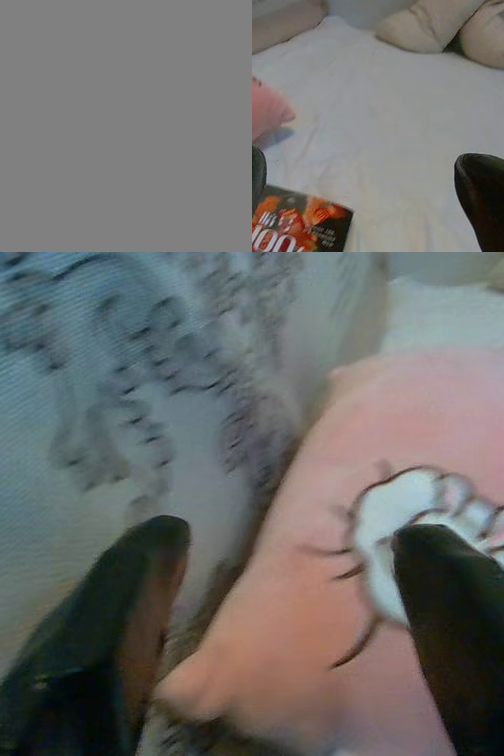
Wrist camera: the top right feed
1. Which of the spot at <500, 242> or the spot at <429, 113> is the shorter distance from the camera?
Between the spot at <429, 113> and the spot at <500, 242>, the nearer to the camera turns out to be the spot at <500, 242>.
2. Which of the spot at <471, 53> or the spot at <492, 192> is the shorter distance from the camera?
Between the spot at <492, 192> and the spot at <471, 53>, the nearer to the camera turns out to be the spot at <492, 192>.
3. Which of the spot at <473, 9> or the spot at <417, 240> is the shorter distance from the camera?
Between the spot at <417, 240> and the spot at <473, 9>, the nearer to the camera turns out to be the spot at <417, 240>.
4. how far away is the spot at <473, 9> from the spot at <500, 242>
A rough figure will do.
The real-world distance between the spot at <500, 242> and the spot at <473, 9> is approximately 104 centimetres.
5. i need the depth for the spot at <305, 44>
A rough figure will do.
Relative to the camera, the spot at <305, 44> sits at a depth of 87 centimetres.
